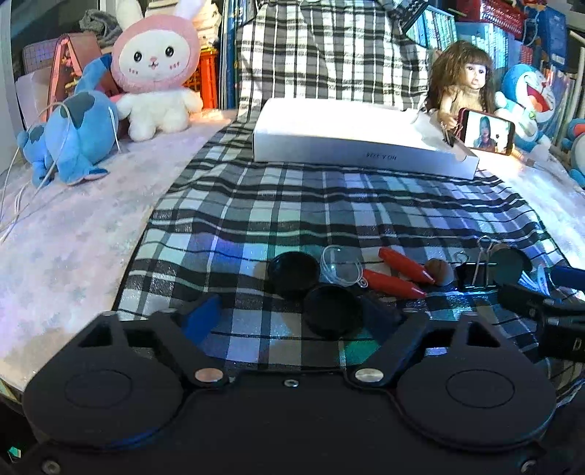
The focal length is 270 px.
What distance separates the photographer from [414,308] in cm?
15.9

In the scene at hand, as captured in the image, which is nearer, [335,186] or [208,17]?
[335,186]

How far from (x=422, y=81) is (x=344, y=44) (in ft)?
0.579

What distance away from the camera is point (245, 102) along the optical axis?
18.76 inches

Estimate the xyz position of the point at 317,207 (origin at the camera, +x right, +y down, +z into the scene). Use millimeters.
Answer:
(24, -20, 243)

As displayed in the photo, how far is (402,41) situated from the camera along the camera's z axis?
1.412 feet

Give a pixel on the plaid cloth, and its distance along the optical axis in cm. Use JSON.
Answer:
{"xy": [329, 204], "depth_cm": 24.7}

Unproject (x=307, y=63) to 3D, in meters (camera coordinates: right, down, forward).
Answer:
(0.033, -0.314, 0.449)

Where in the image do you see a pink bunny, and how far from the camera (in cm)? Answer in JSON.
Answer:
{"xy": [155, 73], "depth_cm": 35.9}

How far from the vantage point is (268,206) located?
24.4 cm

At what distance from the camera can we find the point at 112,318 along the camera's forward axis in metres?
0.080

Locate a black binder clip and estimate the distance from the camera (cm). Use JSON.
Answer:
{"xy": [473, 276], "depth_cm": 16.6}

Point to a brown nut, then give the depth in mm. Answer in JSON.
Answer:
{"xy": [440, 270], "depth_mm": 169}

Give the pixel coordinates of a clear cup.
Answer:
[340,265]

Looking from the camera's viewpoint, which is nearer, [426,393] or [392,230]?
[426,393]

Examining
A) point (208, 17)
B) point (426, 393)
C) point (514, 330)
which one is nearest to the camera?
point (426, 393)

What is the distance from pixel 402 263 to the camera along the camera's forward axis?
0.578ft

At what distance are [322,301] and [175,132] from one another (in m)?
0.410

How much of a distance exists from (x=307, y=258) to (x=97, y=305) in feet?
0.503

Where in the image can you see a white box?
[351, 135]

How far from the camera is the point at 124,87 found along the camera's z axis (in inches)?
14.60

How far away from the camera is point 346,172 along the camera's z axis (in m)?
0.298

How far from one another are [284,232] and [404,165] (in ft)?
0.608
